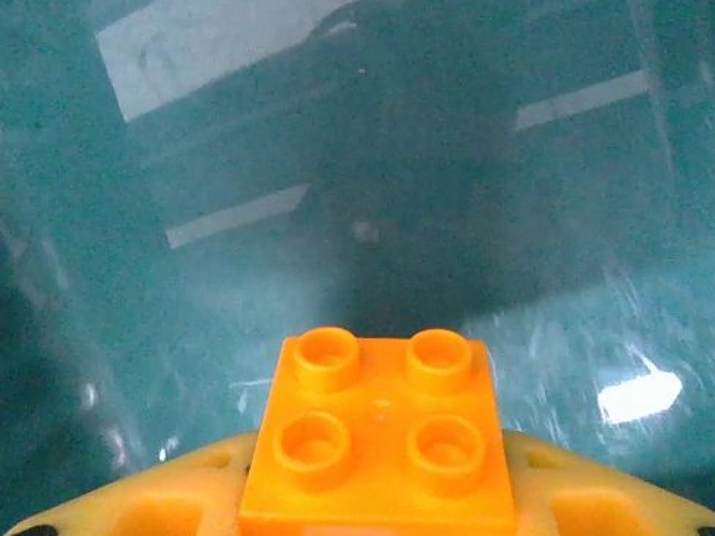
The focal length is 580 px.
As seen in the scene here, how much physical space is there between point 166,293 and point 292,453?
0.061 m

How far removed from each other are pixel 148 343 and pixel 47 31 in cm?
6.4

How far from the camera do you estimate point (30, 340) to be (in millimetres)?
120

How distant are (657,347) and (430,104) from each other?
6.4 cm

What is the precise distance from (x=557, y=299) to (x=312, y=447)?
60 mm

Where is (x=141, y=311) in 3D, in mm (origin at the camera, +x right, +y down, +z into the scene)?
(-45, 9, 123)

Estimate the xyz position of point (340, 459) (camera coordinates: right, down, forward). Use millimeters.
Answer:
(-2, 22, 67)

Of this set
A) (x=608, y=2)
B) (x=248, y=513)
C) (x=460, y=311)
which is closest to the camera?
(x=248, y=513)

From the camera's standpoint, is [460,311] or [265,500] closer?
[265,500]

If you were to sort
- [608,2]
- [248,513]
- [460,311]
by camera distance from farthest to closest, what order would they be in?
1. [460,311]
2. [608,2]
3. [248,513]

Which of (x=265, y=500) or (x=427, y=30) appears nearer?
(x=265, y=500)

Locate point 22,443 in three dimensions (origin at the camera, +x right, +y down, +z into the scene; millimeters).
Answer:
(-66, 35, 117)

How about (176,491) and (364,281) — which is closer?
(176,491)

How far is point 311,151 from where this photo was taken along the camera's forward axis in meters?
0.106

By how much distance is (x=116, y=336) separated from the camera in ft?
0.413

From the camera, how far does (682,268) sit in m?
0.104

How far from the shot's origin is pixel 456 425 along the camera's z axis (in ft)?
0.230

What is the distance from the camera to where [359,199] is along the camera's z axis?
0.108 metres

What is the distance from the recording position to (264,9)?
0.098m

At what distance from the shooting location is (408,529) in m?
0.064

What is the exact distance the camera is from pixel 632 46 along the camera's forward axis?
92 millimetres

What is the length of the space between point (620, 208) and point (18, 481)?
125 mm
